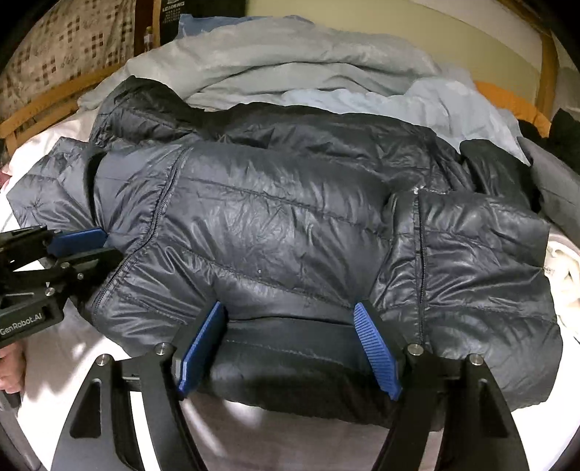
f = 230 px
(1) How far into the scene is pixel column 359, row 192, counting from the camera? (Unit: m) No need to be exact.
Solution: Close to 0.13 m.
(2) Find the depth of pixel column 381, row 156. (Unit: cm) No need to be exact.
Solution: Roughly 18 cm from the viewpoint.
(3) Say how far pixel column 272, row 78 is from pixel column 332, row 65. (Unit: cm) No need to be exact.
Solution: Roughly 16 cm.
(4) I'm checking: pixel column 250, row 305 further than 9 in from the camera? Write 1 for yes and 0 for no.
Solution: 0
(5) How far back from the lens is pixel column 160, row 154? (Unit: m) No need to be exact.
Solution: Roughly 0.16 m from the viewpoint.
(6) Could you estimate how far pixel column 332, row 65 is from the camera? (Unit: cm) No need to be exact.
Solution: Around 47 cm.
